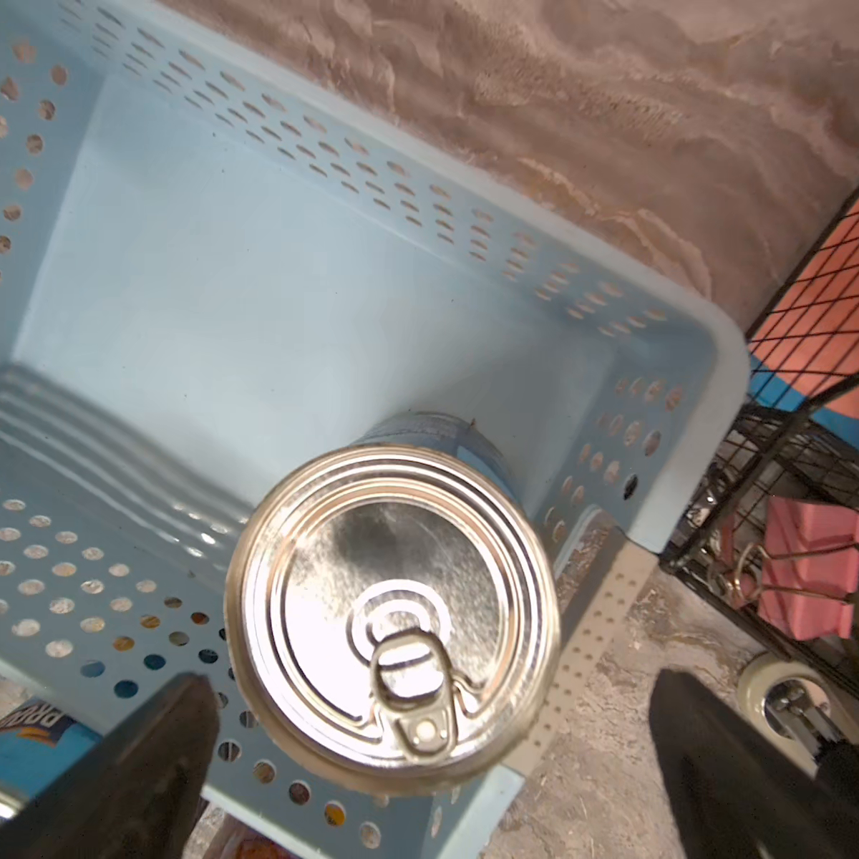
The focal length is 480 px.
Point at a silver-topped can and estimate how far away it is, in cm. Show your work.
Location: (395, 618)
Edges: (362, 443), (422, 793)
Size in pixels = √((422 − 362)² + (793 − 443)²) = 355 px
True size ≈ 8.7 cm
Distance from the camera = focal length × true size ÷ size in pixels = 480 × 8.7 ÷ 355 = 11.8 cm
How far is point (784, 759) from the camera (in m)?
0.072
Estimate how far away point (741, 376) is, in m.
0.134
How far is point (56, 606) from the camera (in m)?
0.188
